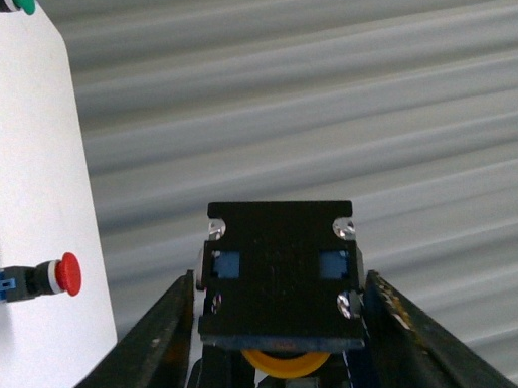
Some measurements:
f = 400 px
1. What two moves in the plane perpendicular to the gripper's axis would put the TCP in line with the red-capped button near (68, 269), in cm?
It's 15.4 cm left and 14.7 cm down.
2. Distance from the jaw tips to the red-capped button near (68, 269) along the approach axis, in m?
About 0.192 m along the axis.
